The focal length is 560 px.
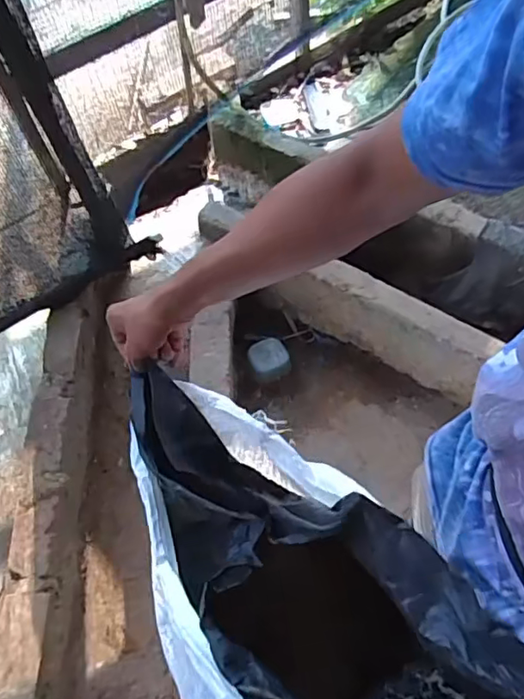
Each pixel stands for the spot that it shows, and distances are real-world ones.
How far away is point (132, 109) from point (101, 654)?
1890 millimetres

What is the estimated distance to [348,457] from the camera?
4.830 feet

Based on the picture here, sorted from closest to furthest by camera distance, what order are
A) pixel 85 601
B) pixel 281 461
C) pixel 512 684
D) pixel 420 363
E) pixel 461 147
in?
pixel 461 147 → pixel 512 684 → pixel 281 461 → pixel 85 601 → pixel 420 363

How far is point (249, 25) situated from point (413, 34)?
2.286ft

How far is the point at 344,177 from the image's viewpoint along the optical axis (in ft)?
1.46

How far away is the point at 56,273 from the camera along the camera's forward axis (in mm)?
1573

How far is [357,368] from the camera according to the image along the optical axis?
1587 millimetres

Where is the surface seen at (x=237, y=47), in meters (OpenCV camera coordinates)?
(-0.104, -1.271, 2.382)

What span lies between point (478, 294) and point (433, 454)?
1.09m

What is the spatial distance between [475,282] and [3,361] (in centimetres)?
139.3

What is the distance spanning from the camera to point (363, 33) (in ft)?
7.50

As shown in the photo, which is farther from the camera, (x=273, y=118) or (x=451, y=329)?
(x=273, y=118)

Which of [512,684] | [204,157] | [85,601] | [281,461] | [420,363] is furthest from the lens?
[204,157]

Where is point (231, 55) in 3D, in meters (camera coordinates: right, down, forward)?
(-0.126, -1.239, 2.383)

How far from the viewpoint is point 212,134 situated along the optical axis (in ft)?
5.80

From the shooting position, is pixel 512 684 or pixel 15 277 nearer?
pixel 512 684

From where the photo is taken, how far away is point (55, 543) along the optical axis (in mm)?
1263

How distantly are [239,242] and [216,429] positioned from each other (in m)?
0.25

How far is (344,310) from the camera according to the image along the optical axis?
1560 millimetres

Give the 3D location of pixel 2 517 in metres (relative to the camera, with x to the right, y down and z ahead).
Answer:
(-0.676, 0.438, 1.456)

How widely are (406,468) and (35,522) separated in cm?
90.1

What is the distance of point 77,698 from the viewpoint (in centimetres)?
122.7
